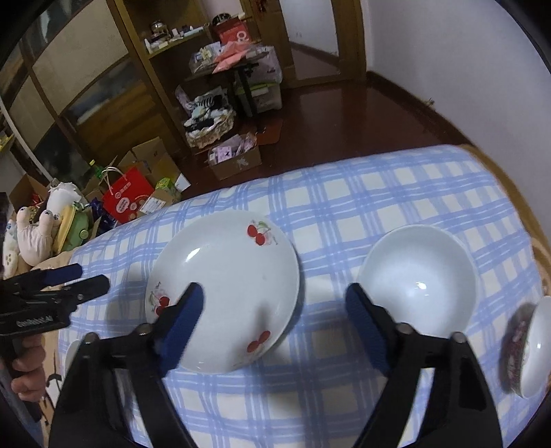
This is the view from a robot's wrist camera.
(1) What's the depth of the spot at (x=307, y=139) in this frame? Roughly is fine. Spell it out.
Solution: one thousand sixty-five millimetres
(2) Need depth of the spot at (x=99, y=257) from the camera. Roughly is fine. Spell it out.
Solution: three hundred six millimetres
(3) For the spot at (x=362, y=219) and the spot at (x=125, y=213), which is farther from the camera?
Solution: the spot at (x=125, y=213)
